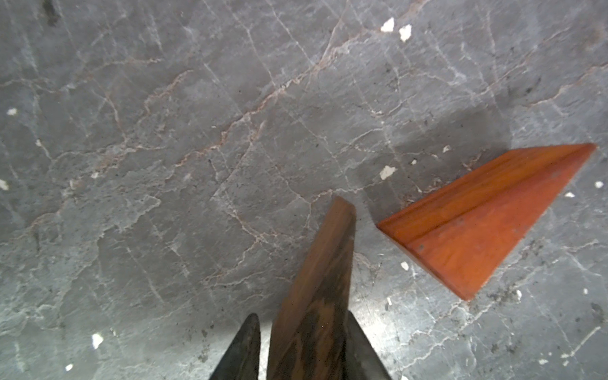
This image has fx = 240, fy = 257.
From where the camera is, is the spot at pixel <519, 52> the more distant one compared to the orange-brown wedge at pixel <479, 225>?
yes
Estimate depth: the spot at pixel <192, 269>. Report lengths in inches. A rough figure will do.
about 4 in
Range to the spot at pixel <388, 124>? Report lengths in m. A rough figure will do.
about 0.10 m
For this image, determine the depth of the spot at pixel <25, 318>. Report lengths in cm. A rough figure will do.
about 10 cm
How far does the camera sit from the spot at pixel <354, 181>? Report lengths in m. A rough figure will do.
about 0.10 m
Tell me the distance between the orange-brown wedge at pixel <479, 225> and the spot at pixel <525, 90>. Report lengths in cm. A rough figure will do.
about 6 cm
